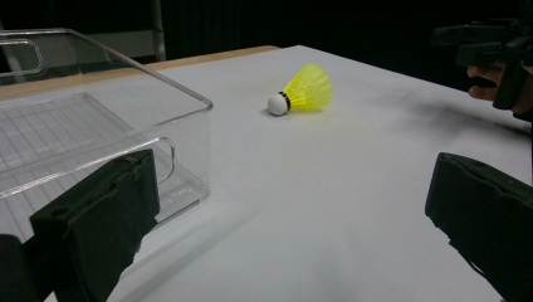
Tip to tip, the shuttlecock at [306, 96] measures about 2.8 inches.
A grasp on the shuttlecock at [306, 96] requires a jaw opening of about 1.9 inches.
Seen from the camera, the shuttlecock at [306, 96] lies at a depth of 14.1 inches.
